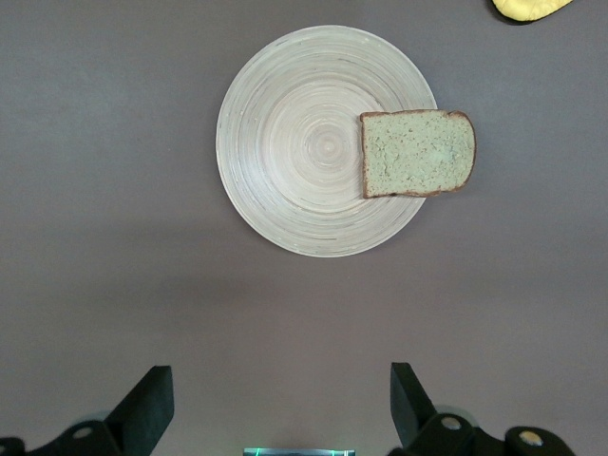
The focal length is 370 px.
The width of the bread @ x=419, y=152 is 14.0 centimeters.
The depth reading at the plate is 51.9 centimeters.
